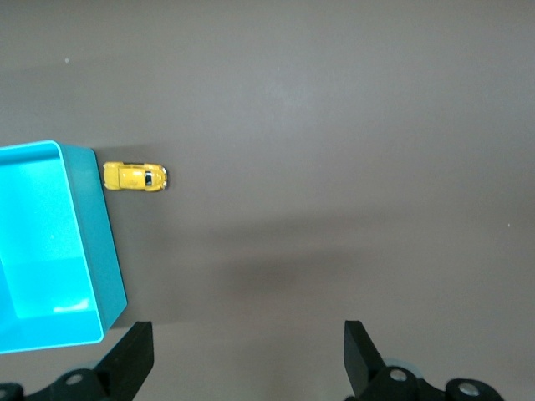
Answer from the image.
The horizontal offset in the image from the tool tip to the yellow beetle car is 19.6 centimetres left.
Aligning the fingers with the yellow beetle car, as seen in the wrist camera, takes a vertical move of 7.3 centimetres up.
The remaining forward travel before the fingers are even with the yellow beetle car is 38.7 centimetres.
